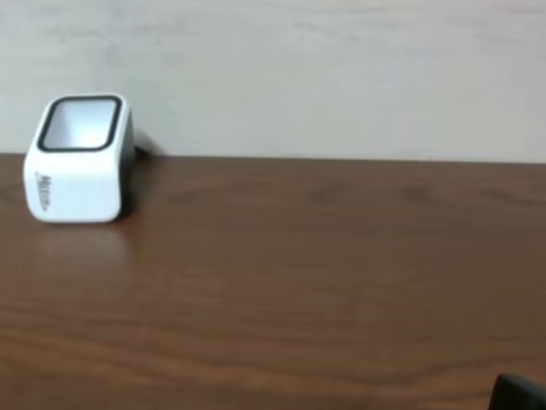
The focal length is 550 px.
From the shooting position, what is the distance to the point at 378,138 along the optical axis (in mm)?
593

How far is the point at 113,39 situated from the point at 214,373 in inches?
15.15

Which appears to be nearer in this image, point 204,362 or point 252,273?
point 204,362

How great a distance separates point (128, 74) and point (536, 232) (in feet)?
1.363

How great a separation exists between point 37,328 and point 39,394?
0.063 m

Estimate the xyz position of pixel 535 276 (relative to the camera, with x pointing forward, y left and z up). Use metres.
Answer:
(0.424, -0.190, -0.053)

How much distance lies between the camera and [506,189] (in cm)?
55.0

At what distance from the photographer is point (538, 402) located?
0.276 ft

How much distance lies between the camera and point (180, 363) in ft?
1.084

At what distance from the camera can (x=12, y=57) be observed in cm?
57.4

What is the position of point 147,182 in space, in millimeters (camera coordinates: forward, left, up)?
(559, 132, 24)

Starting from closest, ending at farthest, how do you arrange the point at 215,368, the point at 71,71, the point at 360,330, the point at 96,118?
the point at 215,368 < the point at 360,330 < the point at 96,118 < the point at 71,71

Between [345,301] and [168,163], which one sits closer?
[345,301]

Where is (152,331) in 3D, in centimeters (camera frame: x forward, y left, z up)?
(35.7, 8.2, -8.6)

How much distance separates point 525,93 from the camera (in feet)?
1.854

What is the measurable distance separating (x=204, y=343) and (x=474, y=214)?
0.929 feet

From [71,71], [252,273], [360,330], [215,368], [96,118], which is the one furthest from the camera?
[71,71]

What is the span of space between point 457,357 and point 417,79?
0.307 m

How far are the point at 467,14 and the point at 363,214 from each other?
208 mm

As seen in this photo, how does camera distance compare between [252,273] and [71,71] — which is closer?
[252,273]

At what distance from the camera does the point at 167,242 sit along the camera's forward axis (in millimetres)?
455

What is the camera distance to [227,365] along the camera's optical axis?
0.331m

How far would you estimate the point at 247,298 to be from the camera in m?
0.392
